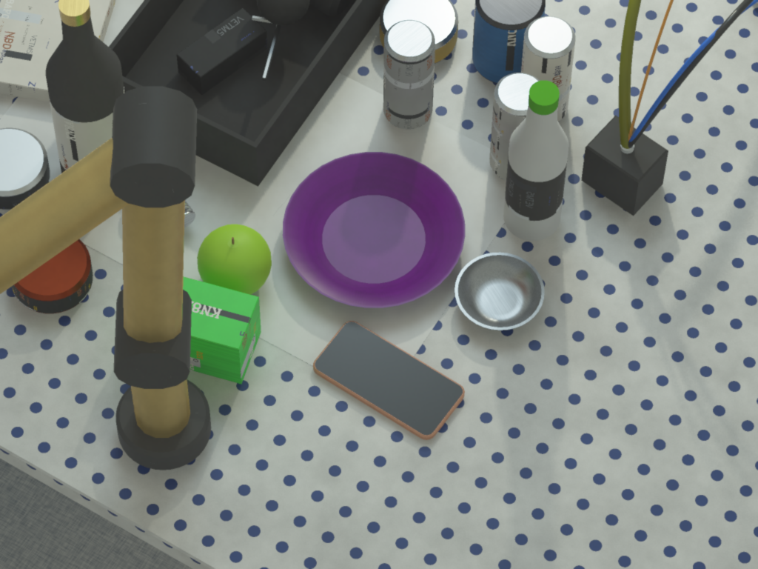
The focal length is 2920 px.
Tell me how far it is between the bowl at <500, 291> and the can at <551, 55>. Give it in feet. 0.8 feet.
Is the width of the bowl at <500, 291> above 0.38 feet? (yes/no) No.
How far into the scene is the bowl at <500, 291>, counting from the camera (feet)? 9.9 feet.
